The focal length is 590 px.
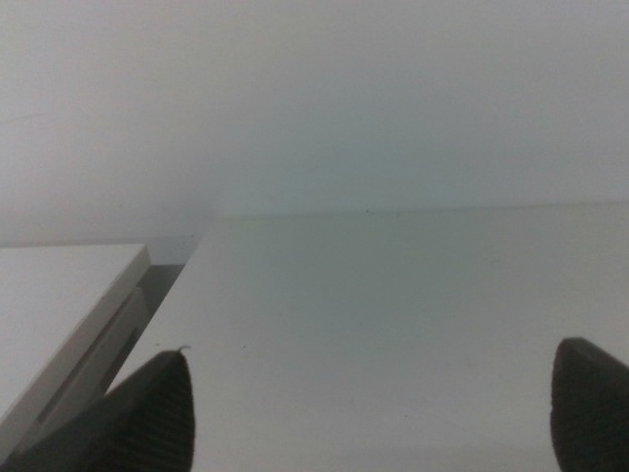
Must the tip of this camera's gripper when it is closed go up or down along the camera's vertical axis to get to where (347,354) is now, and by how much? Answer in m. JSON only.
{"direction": "down", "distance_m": 0.054}

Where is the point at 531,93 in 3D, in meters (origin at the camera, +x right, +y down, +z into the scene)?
(0.211, -0.139, 0.569)

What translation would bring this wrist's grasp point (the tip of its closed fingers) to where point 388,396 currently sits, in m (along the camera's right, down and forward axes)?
(0.037, 0.073, 0.265)

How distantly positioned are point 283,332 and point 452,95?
29.1 centimetres

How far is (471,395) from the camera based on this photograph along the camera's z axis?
37.7cm

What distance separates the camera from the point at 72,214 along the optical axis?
686 millimetres

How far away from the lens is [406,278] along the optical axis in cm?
51.6

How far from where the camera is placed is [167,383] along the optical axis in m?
0.108

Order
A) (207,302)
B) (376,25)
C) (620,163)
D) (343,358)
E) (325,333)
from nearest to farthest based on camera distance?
(343,358) → (325,333) → (207,302) → (376,25) → (620,163)

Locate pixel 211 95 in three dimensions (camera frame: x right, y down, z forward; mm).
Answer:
(-103, -141, 605)

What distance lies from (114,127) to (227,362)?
1.042 feet

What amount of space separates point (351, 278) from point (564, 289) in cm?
17.8

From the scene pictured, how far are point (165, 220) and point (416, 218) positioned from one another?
0.279m

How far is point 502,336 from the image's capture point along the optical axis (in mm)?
429

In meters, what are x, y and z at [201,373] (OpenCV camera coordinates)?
(-0.080, 0.097, 0.428)

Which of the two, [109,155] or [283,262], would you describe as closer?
[283,262]

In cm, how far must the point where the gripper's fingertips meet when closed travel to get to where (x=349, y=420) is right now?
26.5

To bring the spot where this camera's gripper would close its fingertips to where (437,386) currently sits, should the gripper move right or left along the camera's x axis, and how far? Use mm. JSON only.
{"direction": "right", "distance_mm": 69}

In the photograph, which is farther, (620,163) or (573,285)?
(620,163)

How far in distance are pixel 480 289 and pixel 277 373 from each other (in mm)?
186

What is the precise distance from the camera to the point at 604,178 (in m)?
0.602

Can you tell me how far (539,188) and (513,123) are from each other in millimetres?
78

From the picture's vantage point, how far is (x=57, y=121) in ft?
2.081

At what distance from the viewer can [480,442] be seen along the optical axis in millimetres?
343

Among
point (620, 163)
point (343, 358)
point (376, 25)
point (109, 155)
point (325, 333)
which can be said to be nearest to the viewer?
point (343, 358)

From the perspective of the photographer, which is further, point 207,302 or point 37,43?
point 37,43

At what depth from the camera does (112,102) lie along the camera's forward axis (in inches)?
24.36
